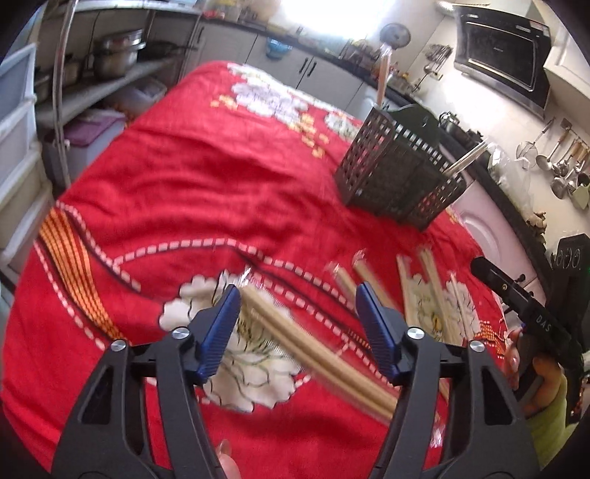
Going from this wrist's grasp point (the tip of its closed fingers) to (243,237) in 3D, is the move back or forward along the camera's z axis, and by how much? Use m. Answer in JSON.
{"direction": "forward", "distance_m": 0.049}

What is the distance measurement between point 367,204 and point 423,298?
0.141m

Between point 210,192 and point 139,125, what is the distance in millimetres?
144

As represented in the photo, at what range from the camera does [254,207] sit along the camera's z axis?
0.666 ft

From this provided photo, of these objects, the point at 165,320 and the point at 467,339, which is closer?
the point at 165,320

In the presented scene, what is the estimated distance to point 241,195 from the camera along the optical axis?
0.208 meters

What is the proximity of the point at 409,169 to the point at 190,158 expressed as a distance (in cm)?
25.0

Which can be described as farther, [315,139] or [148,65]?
[148,65]

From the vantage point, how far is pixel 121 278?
11.2cm

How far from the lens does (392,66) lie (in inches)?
53.61

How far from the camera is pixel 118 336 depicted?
0.091 meters

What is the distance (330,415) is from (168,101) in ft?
1.360

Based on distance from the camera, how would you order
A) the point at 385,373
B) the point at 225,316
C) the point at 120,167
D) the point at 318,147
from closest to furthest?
the point at 385,373 → the point at 225,316 → the point at 120,167 → the point at 318,147

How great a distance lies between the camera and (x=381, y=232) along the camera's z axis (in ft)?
0.891

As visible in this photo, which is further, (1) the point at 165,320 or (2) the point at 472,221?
(2) the point at 472,221

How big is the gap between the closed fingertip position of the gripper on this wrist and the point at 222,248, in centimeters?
6.7

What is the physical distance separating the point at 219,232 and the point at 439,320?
266 mm

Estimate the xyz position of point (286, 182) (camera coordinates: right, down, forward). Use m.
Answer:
(-0.008, -0.056, 0.241)

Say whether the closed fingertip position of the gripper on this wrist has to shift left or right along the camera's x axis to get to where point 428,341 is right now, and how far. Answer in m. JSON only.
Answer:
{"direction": "right", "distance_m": 0.049}

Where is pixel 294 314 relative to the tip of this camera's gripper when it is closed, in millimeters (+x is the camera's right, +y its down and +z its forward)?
(0, 22, 27)

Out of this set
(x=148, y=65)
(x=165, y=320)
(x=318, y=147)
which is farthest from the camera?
(x=148, y=65)

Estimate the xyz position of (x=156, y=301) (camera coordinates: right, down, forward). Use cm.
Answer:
(-8.5, 4.1, 11.8)

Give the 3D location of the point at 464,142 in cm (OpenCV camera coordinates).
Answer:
(75.6, -41.1, 73.8)

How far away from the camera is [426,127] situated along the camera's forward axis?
270 millimetres

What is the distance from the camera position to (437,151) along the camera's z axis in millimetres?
302

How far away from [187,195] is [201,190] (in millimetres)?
15

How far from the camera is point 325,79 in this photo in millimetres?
1335
